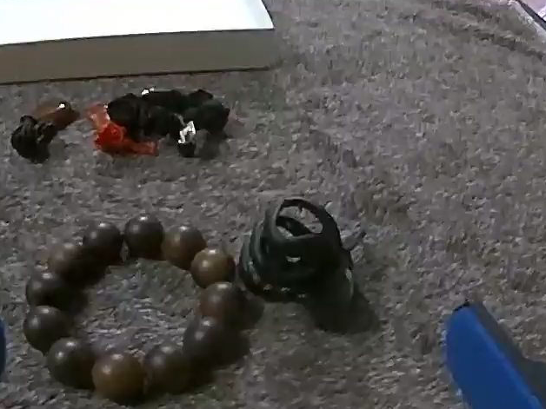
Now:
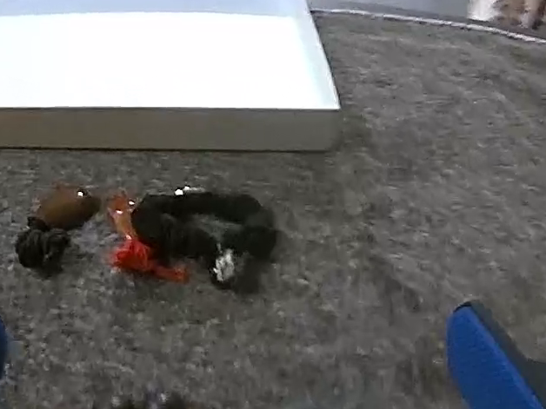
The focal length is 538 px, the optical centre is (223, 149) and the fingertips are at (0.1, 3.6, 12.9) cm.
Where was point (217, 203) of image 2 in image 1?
[178, 98]
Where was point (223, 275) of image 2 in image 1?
[187, 139]
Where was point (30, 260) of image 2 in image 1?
[24, 146]
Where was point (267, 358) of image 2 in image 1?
[229, 199]
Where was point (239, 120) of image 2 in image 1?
[191, 40]
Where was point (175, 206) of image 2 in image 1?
[143, 100]
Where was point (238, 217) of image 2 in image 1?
[195, 104]
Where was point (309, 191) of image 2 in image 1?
[255, 93]
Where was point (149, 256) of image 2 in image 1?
[123, 134]
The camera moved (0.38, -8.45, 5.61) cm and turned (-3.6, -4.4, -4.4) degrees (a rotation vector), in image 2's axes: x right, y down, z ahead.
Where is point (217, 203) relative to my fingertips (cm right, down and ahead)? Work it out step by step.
In image 1: (178, 98)
Lens distortion: small
Corrected for the turn = (178, 98) rotated by (3.6, 4.4, 4.4) degrees = (225, 62)
Shift in y = 62 - 203 = -141 px
Pixels from centre = 62 - 149 = -87 px
Depth = (focal length * move down - pixels from centre * move ahead) / shift = (538 * (-8.45) - (-87) * 5.61) / (-141) = (-4546.1 - (-488.07)) / (-141) = -4058.03 / (-141) = 28.8 cm
Right of the camera = (x - centre x) * depth / focal length = (217 - 223) * 28.8 / 538 = -0.3 cm
Down from the camera = (y - centre y) * depth / focal length = (203 - 149) * 28.8 / 538 = 2.9 cm
Offset = (right, down, depth) - fingertips = (-0.3, 2.9, 28.8) - (0.1, 3.6, 12.9) = (-0.4, -0.7, 15.9) cm
Is that point where the fingertips would close? no
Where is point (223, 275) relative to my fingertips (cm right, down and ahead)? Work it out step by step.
In image 1: (187, 139)
Lens distortion: small
Corrected for the turn = (187, 139) rotated by (3.6, 4.4, 4.4) degrees = (230, 104)
Shift in y = 104 - 275 = -171 px
Pixels from centre = 104 - 149 = -45 px
Depth = (focal length * move down - pixels from centre * move ahead) / shift = (538 * (-8.45) - (-45) * 5.61) / (-171) = (-4546.1 - (-252.45)) / (-171) = -4293.65 / (-171) = 25.1 cm
Right of the camera = (x - centre x) * depth / focal length = (223 - 223) * 25.1 / 538 = 0.0 cm
Down from the camera = (y - centre y) * depth / focal length = (275 - 149) * 25.1 / 538 = 5.9 cm
Offset = (right, down, depth) - fingertips = (0.0, 5.9, 25.1) - (0.1, 3.6, 12.9) = (-0.1, 2.3, 12.2) cm
Is that point where the fingertips would close? no
